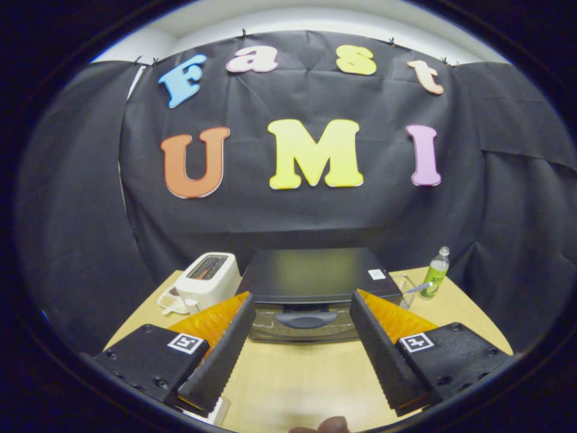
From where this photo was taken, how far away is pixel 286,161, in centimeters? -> 67.6 centimeters
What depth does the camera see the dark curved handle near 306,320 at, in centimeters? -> 29.1 centimeters
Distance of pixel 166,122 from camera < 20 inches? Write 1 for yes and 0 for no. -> 0
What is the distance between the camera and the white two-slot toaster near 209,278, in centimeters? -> 42.6 centimeters
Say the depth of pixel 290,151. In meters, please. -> 0.670 meters
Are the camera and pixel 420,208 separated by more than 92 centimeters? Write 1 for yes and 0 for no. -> 0
